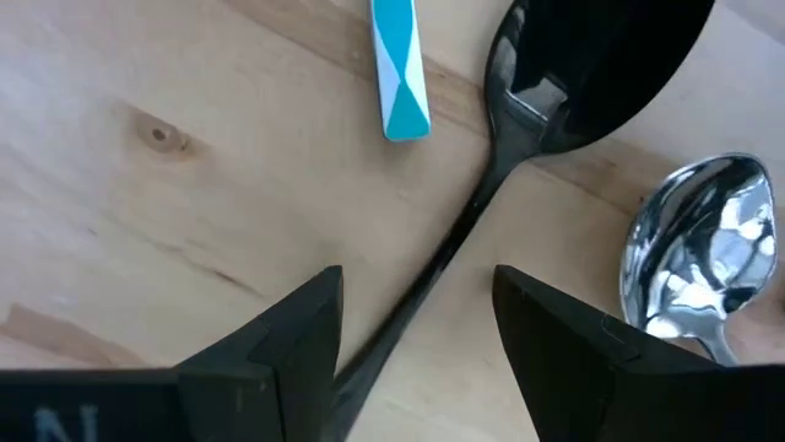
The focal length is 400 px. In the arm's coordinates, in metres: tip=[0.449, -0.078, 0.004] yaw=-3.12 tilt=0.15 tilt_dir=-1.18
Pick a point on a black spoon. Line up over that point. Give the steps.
Black spoon: at (586, 55)
Where the gripper would land: (428, 286)
Offset right in the picture ≈ 0.035 m
Offset up in the picture ≈ 0.059 m
Picture right, in the arm's axes = (cos(yaw), sin(yaw)) = (cos(-3.12), sin(-3.12)) = (-1.000, -0.022)
Picture up, in the arm's axes = (-sin(yaw), cos(yaw)) = (0.022, -1.000)
Move = offset right × picture right + offset up × picture up = 0.035 × (-1.000, -0.022) + 0.059 × (0.022, -1.000) = (-0.034, -0.060) m
New position = tip + move = (0.449, -0.078) + (-0.034, -0.060) = (0.415, -0.138) m
Length of the move = √((-0.034)² + (-0.060)²) = 0.069 m
Lined up already (within 0.02 m)? 0.069 ≥ 0.02, so no
